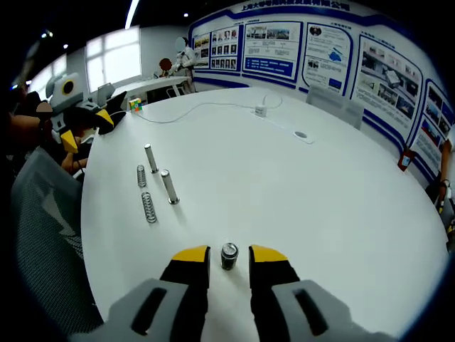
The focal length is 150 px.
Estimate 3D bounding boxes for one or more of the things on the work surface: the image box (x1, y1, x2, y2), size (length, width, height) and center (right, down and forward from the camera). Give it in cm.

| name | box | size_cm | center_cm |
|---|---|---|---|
| small metal cylinder | [161, 170, 179, 204] | [1.5, 0.9, 5.8] | [-8.0, 2.6, 19.9] |

